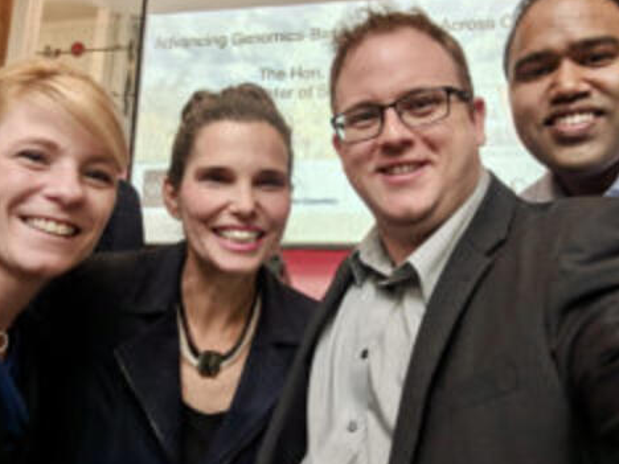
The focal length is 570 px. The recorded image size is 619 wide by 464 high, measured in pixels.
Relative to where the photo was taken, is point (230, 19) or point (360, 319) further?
point (230, 19)

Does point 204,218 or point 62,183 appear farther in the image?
point 204,218

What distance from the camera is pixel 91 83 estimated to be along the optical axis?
128cm

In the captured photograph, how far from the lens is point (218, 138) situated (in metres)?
1.47

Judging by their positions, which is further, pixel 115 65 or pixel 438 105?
pixel 115 65

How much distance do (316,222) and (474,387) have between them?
2489mm

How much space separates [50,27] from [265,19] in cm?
341

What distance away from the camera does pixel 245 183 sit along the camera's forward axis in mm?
1439

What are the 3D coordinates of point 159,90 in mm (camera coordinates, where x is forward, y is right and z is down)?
(3582, -950, -897)

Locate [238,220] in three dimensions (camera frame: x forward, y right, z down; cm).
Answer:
(142, -18, -3)

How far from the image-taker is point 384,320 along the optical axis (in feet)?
3.60

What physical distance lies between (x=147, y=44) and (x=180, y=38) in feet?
0.72

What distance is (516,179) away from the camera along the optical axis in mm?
3061

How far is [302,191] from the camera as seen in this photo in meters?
3.32

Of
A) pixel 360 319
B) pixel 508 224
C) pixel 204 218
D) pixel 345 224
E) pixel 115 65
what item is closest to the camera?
pixel 508 224

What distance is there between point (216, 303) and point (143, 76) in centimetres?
252

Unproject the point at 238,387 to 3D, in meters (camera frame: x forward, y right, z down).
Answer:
(1.35, -0.17, 0.37)

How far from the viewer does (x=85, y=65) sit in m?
5.59

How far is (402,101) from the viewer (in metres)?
1.17

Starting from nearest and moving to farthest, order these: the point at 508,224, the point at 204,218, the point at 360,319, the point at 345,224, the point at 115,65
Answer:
the point at 508,224 < the point at 360,319 < the point at 204,218 < the point at 345,224 < the point at 115,65

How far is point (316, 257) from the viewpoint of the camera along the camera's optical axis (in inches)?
132

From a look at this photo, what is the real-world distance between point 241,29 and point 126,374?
265 cm

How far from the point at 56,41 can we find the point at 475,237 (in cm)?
591
